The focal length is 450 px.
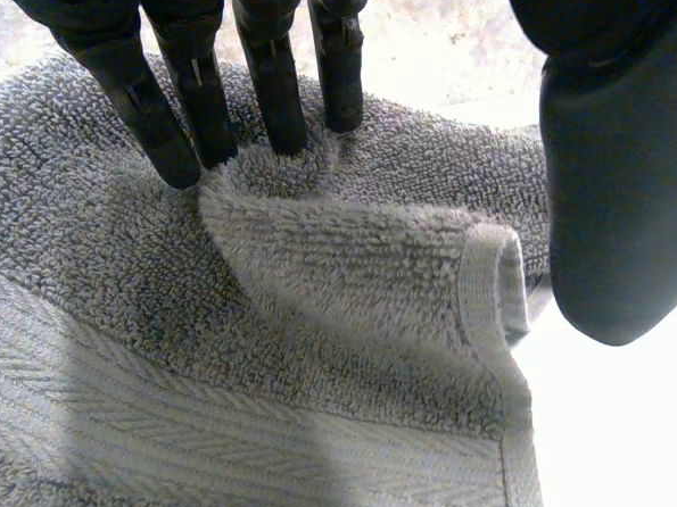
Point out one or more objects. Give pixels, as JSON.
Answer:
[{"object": "towel", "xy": [320, 281]}]

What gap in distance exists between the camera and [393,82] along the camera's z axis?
70.9 centimetres

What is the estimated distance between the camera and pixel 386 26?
26.53 inches

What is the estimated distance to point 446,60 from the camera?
29.03 inches

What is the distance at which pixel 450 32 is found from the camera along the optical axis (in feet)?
2.372

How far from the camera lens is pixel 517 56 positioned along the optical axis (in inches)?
31.35
